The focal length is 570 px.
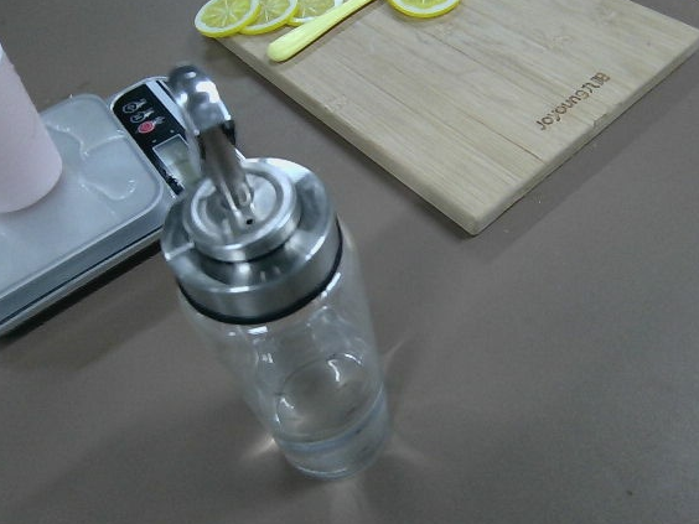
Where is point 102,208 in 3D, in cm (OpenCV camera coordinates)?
(-15.0, -3.2, 35.3)

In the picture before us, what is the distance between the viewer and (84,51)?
1.696ft

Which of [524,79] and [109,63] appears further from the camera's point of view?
[109,63]

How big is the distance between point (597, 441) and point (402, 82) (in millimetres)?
270

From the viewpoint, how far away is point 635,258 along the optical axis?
1.068 feet

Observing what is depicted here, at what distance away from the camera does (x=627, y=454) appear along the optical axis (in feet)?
0.882

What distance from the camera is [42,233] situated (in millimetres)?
348

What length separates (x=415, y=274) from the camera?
34.0 centimetres

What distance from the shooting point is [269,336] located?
0.174 m

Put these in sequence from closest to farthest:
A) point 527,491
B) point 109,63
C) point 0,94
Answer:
1. point 527,491
2. point 0,94
3. point 109,63

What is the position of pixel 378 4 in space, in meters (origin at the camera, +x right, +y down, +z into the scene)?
(0.024, -0.211, 0.468)

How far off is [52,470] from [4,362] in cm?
8.1

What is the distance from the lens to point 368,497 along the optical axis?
27.5 centimetres

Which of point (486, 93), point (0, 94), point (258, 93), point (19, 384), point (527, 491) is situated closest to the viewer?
point (527, 491)

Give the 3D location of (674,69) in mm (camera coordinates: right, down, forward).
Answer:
(233, -138, 403)

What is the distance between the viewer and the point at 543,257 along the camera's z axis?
13.16 inches

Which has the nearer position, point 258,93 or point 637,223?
point 637,223

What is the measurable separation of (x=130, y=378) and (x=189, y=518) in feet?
0.289

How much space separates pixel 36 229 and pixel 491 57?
0.325 meters

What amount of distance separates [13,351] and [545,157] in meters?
0.345

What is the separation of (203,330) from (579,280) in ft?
0.752

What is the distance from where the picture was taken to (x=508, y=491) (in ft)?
0.877

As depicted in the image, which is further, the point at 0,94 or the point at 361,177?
the point at 361,177
